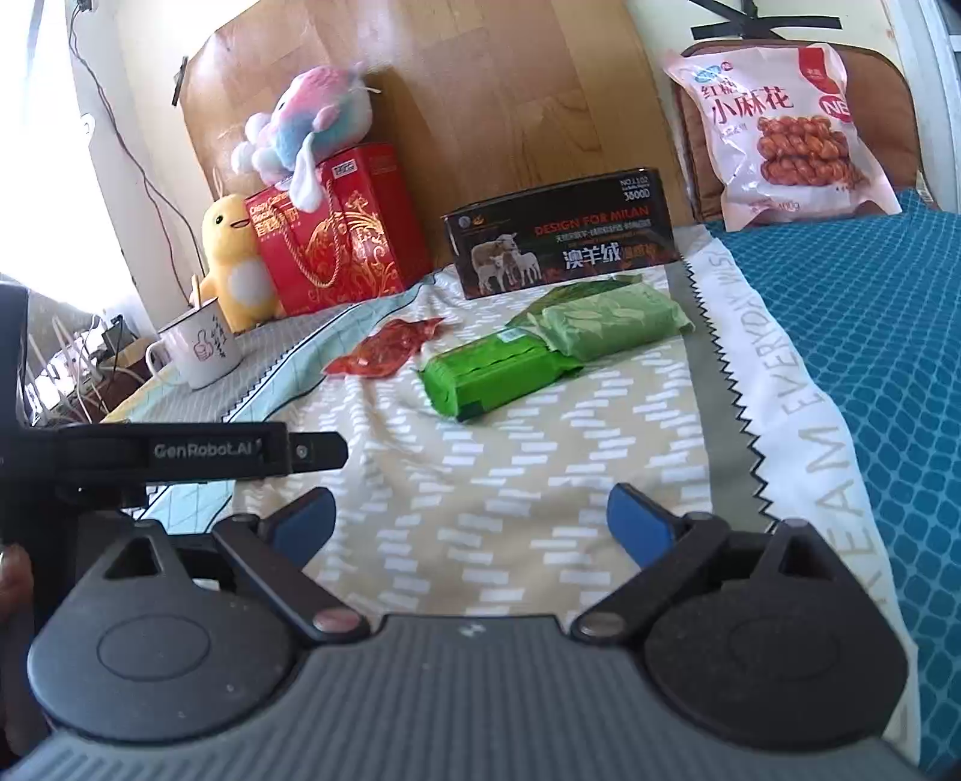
For someone standing behind the camera and facing the same way, is the red snack packet at (384, 355) to their right or left of the pale green packet at (610, 313)? -> left
A cursor meant for the pale green packet at (610, 313) was placed on the red snack packet at (384, 355) by mistake. Which direction, as seen in this photo, corrects it: left or right? -> right
